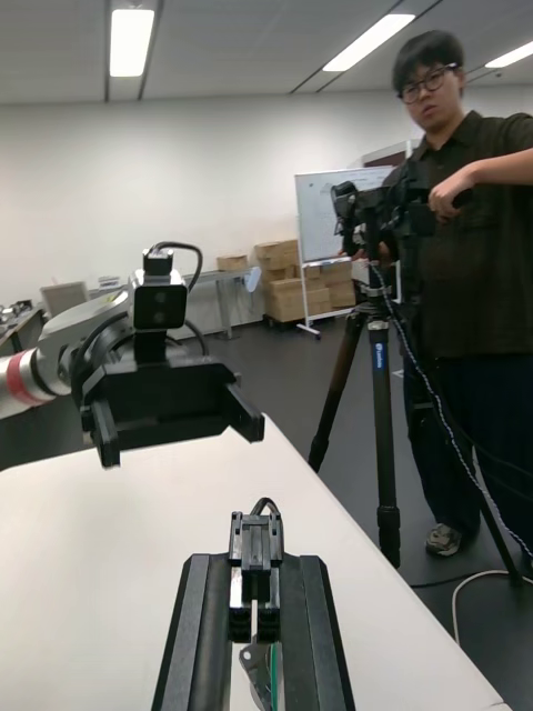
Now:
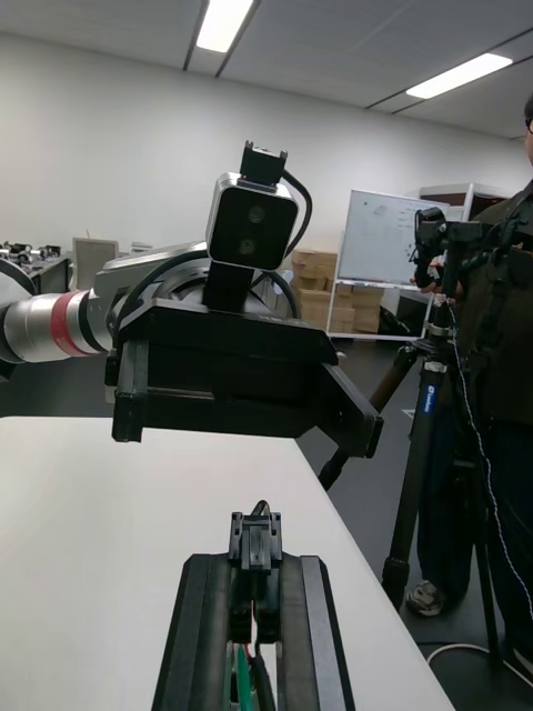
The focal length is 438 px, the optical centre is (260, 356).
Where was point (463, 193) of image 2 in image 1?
[403, 152]
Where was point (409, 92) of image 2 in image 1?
[326, 69]
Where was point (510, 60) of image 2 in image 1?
[412, 15]
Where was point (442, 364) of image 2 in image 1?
[383, 321]
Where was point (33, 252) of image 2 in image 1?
[6, 312]
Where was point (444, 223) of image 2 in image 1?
[353, 194]
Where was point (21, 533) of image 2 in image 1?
[37, 563]
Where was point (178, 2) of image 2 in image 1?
[82, 39]
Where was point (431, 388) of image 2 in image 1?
[379, 345]
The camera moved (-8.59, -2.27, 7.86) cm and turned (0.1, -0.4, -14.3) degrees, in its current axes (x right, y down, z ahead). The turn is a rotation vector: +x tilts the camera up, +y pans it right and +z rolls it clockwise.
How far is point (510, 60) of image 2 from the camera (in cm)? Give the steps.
Same point in image 1: (412, 15)
Lens distortion: too large to triangulate
Estimated depth ≈ 360.2 cm
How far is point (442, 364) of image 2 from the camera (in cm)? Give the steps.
Same point in image 1: (383, 321)
Lens distortion: small
Without the rotation = (383, 321) rotated by (-0.1, 0.4, 14.3) degrees = (391, 354)
Parallax in x = 391 - 442 = -51 px
Pixels from centre = 391 - 260 = 131 px
Depth = (focal length · move right - pixels from centre · move ahead) / parallax = (438 · (-8.59) - 131 · 7.86) / (-51) = (-3762.42 - 1029.66) / (-51) = -4792.08 / (-51) = 94.0 cm
